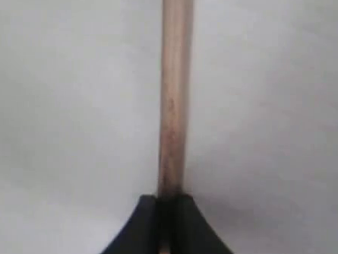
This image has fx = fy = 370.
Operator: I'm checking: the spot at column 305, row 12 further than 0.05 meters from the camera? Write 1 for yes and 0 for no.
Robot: 1
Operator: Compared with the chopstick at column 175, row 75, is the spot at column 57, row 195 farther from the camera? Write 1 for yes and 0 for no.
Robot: 1
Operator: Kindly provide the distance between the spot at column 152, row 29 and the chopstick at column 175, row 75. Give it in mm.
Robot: Approximately 13 millimeters
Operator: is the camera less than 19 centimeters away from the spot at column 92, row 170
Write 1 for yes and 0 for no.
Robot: 1
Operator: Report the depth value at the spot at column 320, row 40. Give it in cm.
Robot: Approximately 8.4 centimeters
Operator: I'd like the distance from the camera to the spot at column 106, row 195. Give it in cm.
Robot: Approximately 12.1 centimeters
